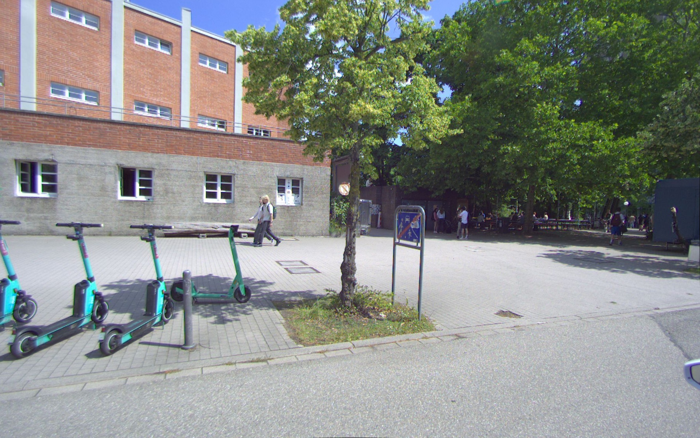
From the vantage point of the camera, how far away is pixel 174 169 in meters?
14.0

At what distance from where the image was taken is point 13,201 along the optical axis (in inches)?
477

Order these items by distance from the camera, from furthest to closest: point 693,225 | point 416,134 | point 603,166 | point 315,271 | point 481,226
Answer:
point 481,226
point 603,166
point 693,225
point 315,271
point 416,134

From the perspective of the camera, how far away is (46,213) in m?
12.5

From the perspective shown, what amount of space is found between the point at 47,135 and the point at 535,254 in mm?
17394

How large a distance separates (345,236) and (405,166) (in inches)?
804

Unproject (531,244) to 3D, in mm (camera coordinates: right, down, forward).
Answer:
(7698, 944, 15421)

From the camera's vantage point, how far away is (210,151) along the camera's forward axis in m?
14.6

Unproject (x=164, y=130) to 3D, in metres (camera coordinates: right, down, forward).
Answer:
(-7.24, -3.35, 13.82)

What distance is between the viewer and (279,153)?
15.7 metres

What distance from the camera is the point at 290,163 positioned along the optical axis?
626 inches

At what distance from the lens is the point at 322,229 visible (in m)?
16.7

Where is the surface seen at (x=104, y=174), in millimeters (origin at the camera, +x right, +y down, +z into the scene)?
(-9062, -1657, 13123)

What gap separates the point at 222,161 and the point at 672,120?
15829mm

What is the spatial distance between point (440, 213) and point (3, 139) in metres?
21.7

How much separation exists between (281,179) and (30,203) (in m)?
8.79

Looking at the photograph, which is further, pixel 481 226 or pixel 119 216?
pixel 481 226

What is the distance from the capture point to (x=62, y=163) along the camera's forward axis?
12594 millimetres

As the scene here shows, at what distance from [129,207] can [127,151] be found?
6.57ft

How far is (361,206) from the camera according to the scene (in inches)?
767

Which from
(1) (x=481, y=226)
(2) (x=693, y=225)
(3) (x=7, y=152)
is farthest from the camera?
(1) (x=481, y=226)

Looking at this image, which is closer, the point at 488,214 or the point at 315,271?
the point at 315,271

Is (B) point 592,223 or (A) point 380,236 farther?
(B) point 592,223
